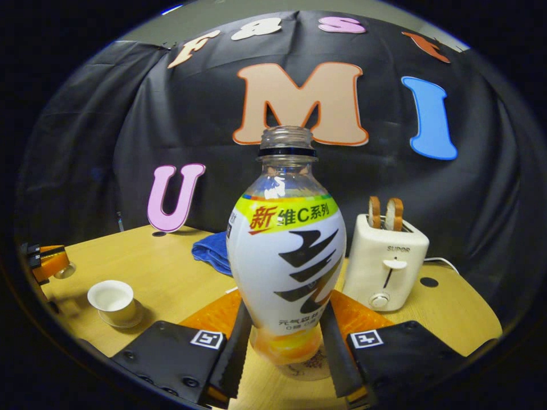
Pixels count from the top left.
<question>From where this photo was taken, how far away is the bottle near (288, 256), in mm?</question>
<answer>about 70mm</answer>
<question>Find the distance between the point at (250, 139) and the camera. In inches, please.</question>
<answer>about 19.3in</answer>
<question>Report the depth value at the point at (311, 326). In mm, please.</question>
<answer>about 92mm</answer>
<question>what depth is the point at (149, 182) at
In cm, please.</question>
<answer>about 58.9cm</answer>
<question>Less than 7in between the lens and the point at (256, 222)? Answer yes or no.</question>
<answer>yes</answer>
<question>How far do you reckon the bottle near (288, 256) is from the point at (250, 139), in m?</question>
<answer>about 0.485m</answer>
